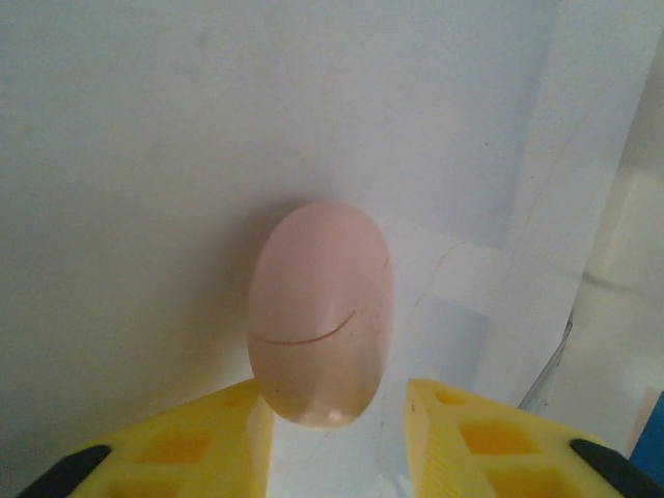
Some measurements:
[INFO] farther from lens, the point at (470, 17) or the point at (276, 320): The point at (470, 17).
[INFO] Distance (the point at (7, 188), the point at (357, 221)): 5.7 cm.
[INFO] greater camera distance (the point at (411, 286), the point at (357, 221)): The point at (411, 286).
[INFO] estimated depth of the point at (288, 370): 7.0 cm.
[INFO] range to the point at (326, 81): 9.1 cm.
